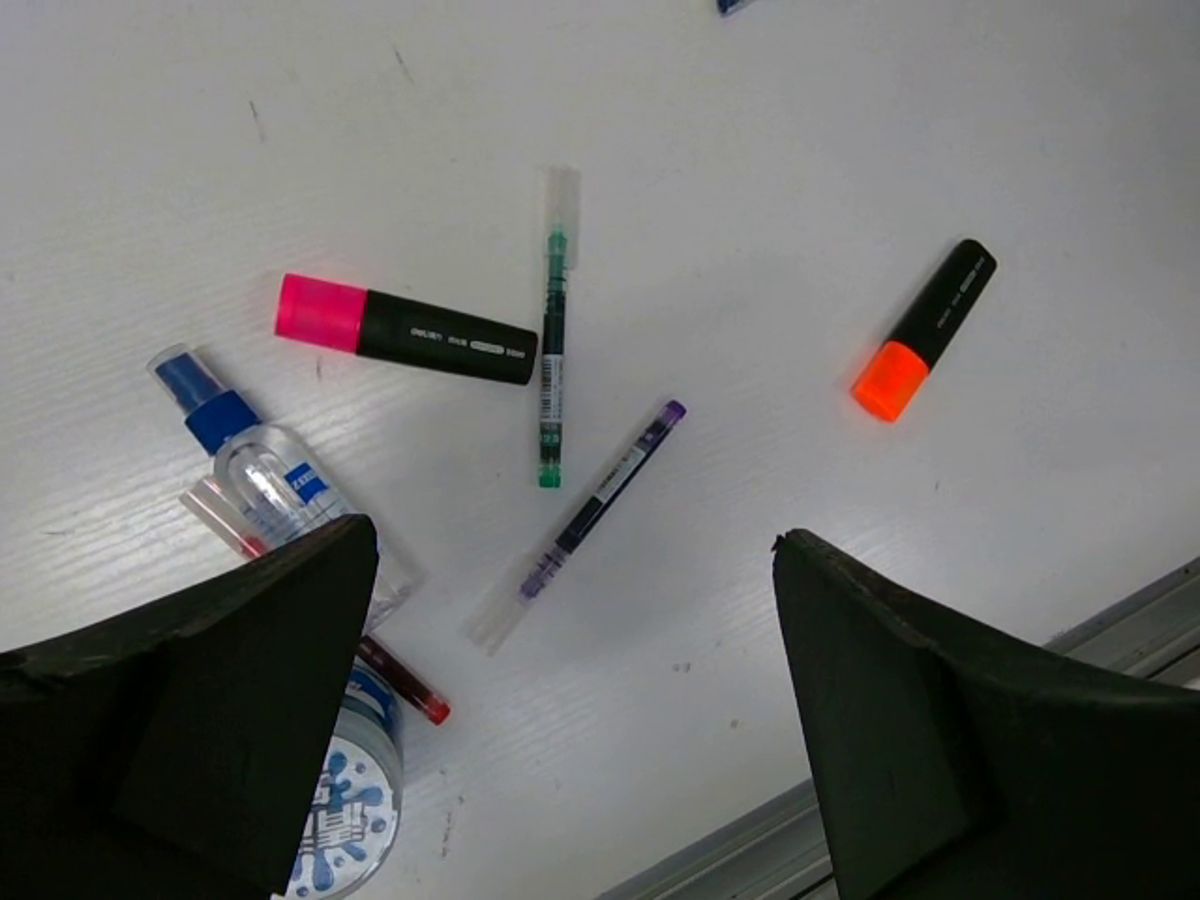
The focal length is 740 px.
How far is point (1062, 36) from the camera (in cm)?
39.7
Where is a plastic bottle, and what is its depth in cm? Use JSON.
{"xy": [265, 467], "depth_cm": 27.7}
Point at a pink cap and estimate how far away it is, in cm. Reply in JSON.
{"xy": [319, 310], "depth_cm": 28.9}
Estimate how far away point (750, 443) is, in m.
0.356
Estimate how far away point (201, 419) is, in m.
0.274
